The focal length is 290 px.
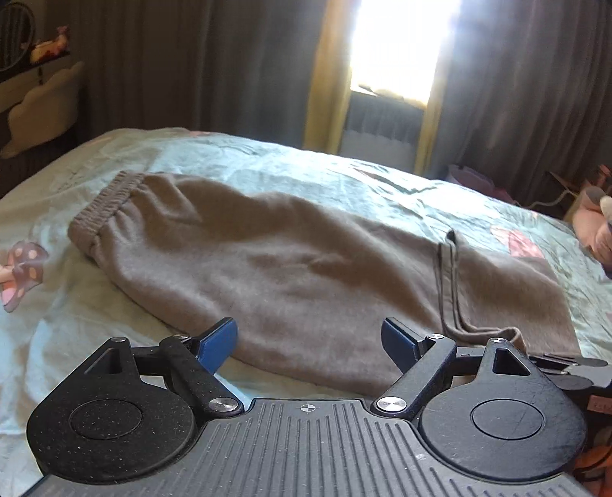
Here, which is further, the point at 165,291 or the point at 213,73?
the point at 213,73

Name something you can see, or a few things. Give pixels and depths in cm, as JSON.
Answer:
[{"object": "dark drawstring", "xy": [446, 283], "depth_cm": 32.8}, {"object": "pale turquoise printed sheet", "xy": [268, 161], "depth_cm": 51.7}]

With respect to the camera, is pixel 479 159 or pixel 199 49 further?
pixel 479 159

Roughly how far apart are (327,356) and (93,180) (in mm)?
454

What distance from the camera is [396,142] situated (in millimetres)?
1233

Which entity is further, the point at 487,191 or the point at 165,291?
the point at 487,191

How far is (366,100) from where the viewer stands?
1.141m

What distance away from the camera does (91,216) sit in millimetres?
266

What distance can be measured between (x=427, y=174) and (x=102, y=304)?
1.305 meters

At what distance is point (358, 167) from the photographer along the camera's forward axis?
0.561 meters

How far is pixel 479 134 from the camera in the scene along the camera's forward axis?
1095mm

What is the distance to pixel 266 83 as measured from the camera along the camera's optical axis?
3.369ft

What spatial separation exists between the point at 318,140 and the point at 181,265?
1076 millimetres

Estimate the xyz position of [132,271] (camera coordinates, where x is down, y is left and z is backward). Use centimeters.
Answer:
(1.7, 17.1, -24.5)

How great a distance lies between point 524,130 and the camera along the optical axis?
1.018 metres

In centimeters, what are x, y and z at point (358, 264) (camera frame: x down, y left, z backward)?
(1.2, -6.0, -32.7)

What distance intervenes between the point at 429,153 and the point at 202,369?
130.9cm

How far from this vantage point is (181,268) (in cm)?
28.2
